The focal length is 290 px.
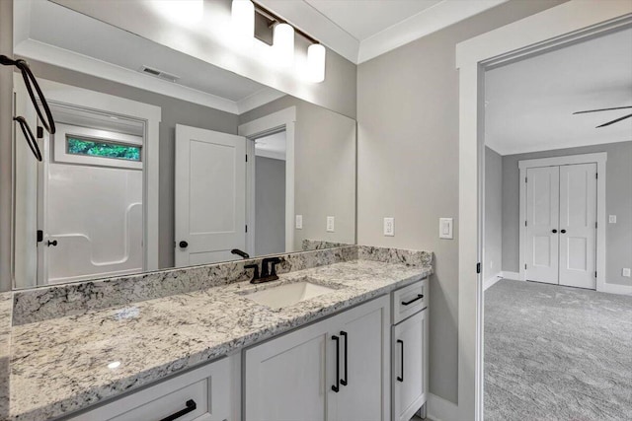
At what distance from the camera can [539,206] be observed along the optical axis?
5.28 meters

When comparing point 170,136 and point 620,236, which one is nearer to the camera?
point 170,136

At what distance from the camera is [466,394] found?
160cm

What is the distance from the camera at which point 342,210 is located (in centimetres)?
211

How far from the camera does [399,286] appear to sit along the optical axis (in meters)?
1.51

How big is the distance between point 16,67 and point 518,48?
2073mm

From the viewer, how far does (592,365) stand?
2371 millimetres

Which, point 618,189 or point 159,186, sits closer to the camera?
point 159,186

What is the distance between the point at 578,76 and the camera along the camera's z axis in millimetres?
2592

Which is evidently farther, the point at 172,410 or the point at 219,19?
the point at 219,19

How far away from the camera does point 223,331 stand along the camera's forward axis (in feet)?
2.80

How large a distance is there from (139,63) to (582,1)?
6.39ft

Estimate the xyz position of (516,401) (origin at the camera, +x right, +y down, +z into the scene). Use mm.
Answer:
(1315, 1253, 1915)

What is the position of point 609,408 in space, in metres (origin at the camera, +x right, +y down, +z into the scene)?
(1.86, 1.25, 1.85)

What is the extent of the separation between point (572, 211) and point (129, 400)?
643 cm

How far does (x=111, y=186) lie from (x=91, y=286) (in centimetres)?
37

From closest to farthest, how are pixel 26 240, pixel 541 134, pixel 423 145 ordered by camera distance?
pixel 26 240 < pixel 423 145 < pixel 541 134

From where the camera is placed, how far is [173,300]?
1.16 m

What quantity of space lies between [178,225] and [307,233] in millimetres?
829

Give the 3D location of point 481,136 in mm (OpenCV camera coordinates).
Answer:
(924, -414, 1636)

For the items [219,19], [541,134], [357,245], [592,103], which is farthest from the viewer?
[541,134]

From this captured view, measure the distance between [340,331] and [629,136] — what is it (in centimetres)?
587

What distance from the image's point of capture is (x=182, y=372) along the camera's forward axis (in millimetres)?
733
